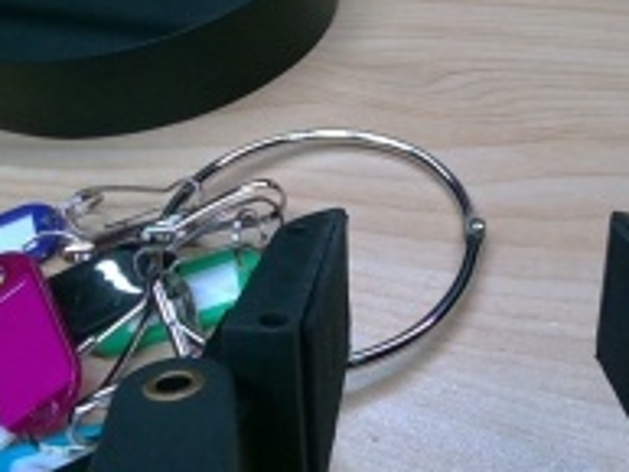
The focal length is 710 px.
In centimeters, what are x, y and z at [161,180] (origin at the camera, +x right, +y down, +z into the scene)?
(-4.5, -1.7, 22.3)

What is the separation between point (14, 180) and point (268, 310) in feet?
0.589

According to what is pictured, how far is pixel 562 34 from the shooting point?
0.792 ft

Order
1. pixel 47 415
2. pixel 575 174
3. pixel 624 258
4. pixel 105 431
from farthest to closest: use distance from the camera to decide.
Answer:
pixel 575 174, pixel 47 415, pixel 624 258, pixel 105 431

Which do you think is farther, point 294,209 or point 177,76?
point 177,76

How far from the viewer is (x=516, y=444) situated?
14.3cm

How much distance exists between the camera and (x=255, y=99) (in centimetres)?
24.4

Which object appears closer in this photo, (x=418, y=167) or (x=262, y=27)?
(x=418, y=167)

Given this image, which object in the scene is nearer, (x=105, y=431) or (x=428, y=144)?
(x=105, y=431)

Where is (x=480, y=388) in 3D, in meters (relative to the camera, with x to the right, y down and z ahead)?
(0.037, 0.034, 0.154)

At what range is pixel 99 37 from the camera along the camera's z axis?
28.7cm

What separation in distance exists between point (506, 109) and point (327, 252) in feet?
0.466

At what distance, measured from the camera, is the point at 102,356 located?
177mm

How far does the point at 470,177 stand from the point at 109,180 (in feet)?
0.360

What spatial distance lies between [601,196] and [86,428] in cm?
13.9

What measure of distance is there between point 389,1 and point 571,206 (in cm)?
12.8

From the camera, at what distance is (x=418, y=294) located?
175 mm

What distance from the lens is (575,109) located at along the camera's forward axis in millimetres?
213

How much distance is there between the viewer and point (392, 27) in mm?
262

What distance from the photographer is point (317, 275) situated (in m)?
0.090

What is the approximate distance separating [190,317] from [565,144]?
117mm

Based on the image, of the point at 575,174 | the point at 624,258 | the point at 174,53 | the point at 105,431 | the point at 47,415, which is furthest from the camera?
the point at 174,53

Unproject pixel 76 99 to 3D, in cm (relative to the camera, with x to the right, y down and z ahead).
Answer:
(-7.2, -4.2, 23.2)
